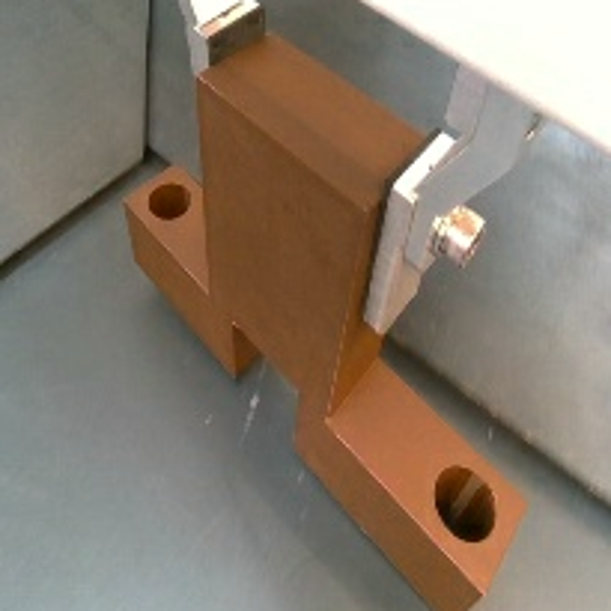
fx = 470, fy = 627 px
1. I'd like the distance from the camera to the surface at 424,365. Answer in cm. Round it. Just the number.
22
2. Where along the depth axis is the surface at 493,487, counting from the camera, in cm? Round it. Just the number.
17
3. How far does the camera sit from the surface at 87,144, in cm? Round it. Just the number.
26
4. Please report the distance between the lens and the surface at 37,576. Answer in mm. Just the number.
159
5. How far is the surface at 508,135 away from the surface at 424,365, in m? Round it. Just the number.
0.13
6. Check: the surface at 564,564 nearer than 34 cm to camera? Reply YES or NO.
YES.
